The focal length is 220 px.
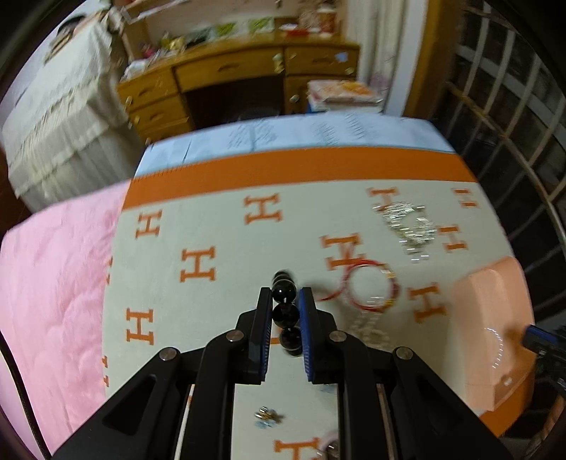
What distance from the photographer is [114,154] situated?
84.6 centimetres

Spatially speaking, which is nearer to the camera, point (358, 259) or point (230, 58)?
point (358, 259)

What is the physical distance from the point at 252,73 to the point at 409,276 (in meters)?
0.975

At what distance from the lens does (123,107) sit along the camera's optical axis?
0.730 metres

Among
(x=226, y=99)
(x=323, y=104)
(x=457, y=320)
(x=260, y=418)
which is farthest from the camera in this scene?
(x=226, y=99)

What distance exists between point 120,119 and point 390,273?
4.343ft

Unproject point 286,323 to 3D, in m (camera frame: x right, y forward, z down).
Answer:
(0.003, 0.111, 0.044)

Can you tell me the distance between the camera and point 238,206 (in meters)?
0.283

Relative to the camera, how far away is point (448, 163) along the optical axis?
1.032 feet

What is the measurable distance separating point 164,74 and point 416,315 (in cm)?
116.8

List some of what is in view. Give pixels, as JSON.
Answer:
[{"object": "pink quilt", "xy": [52, 283]}, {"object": "black bead bracelet", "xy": [284, 308]}]

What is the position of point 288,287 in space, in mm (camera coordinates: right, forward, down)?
(4, 120, 26)

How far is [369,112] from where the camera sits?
26.26 inches

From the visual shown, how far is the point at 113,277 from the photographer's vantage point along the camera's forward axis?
0.241m

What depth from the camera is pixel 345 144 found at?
338 mm

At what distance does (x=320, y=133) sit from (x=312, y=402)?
1.308 ft

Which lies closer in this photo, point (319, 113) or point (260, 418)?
point (260, 418)

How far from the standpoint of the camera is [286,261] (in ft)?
0.797
